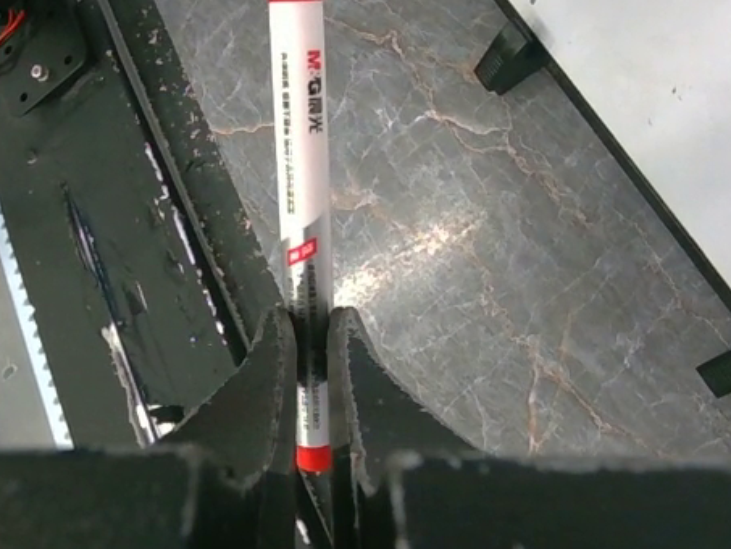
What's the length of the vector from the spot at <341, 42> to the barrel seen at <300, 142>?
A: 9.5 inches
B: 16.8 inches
A
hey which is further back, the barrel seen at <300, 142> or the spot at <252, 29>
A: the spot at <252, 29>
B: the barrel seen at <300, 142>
A
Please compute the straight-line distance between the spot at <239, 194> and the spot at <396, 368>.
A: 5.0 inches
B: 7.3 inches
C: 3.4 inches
A
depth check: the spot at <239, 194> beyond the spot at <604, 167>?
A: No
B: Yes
B
